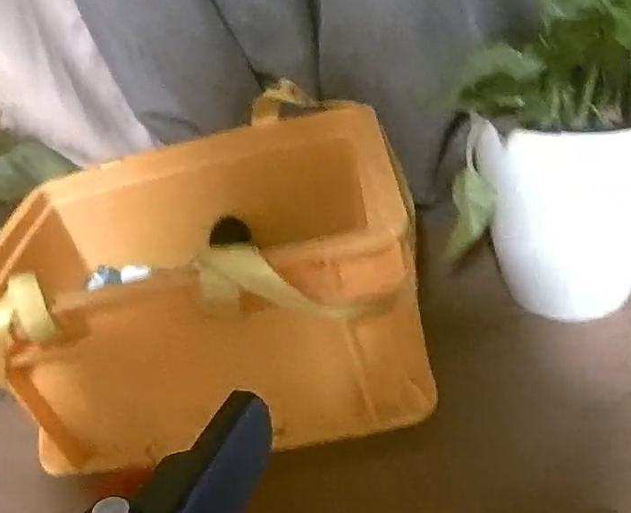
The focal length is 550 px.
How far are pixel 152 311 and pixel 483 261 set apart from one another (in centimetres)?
28.4

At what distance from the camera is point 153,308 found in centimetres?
27.3

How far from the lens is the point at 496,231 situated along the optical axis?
1.189 ft

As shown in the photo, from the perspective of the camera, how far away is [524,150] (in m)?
0.291

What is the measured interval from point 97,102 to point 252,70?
16.1 cm

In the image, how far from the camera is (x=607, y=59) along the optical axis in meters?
0.268

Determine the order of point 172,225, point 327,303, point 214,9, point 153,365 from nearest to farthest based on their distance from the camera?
point 327,303 < point 153,365 < point 214,9 < point 172,225

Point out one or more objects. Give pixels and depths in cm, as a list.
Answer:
- green plant (594, 37): 25.5 cm

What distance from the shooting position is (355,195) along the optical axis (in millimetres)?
426

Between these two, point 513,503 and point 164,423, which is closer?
point 513,503

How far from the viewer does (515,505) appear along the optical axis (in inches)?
10.47

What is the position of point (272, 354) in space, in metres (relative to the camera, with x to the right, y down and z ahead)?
(-0.025, 0.052, 0.296)

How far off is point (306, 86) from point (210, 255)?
0.834 ft

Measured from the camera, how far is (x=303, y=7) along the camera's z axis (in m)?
0.415

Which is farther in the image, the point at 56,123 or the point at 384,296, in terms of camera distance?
the point at 56,123

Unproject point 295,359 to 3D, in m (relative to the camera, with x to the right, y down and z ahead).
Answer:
(-0.012, 0.056, 0.300)

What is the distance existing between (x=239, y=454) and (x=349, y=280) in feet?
0.533

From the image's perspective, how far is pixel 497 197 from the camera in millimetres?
329
